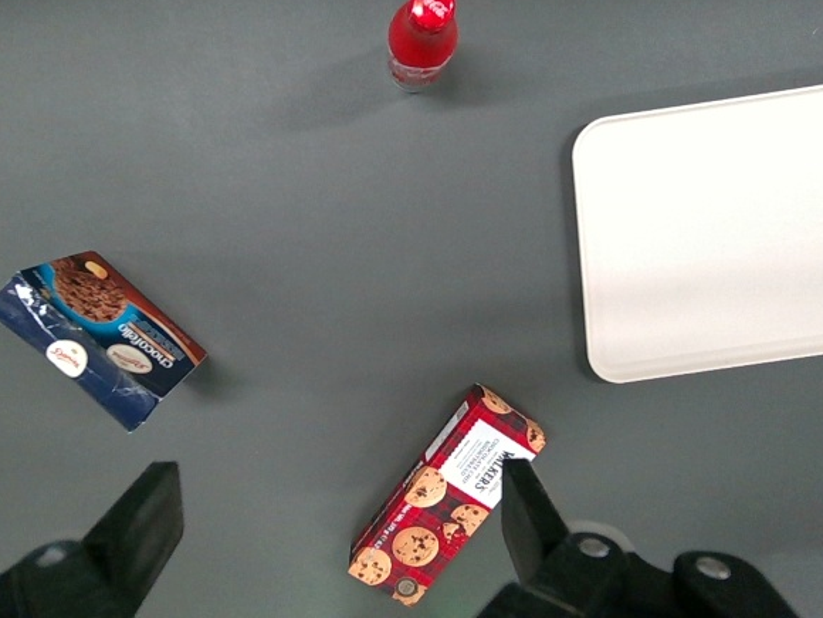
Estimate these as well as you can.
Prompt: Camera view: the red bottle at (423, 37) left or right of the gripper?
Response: Right.

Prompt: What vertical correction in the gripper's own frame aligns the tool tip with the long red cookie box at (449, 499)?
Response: Down 8.6 in.

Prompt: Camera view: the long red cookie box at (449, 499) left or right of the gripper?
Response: Right.

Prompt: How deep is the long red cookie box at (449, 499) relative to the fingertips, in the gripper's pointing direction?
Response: Approx. 13.6 in.

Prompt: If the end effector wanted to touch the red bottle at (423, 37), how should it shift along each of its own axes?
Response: Right 1.7 in, up 6.9 in and forward 8.6 in.

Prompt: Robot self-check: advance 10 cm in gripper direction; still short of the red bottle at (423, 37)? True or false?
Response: True.

